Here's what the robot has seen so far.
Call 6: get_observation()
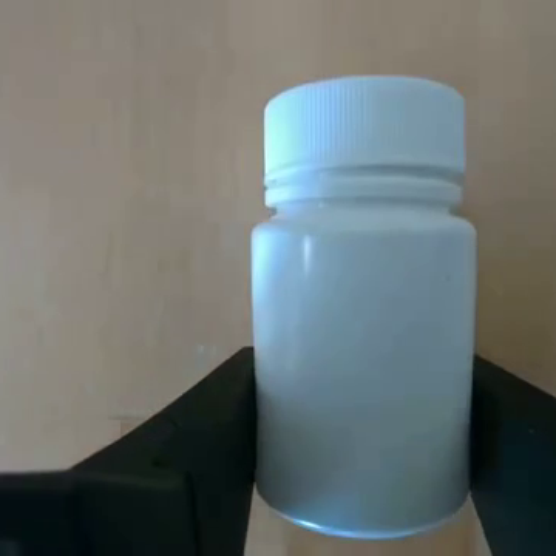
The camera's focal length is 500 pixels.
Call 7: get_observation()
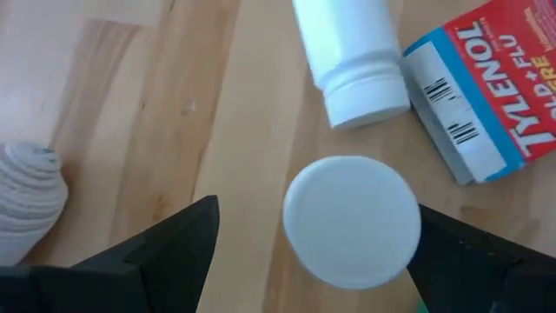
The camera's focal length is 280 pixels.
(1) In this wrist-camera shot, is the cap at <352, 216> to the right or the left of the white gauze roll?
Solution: right
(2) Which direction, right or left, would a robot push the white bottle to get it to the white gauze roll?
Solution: left
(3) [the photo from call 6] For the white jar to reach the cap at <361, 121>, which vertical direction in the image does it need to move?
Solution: up
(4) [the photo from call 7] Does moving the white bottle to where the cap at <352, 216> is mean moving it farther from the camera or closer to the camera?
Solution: closer
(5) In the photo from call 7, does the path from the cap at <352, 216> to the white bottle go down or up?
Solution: up
